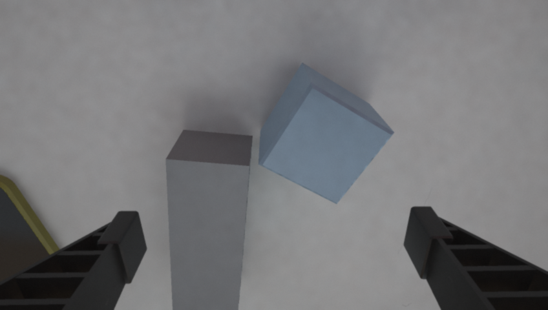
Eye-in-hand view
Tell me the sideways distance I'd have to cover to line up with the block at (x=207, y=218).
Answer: For the block at (x=207, y=218): 3.3 centimetres to the left.
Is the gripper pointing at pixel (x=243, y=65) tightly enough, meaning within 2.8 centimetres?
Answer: No.
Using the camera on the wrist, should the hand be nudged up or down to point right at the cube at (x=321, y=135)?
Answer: Move the hand up.
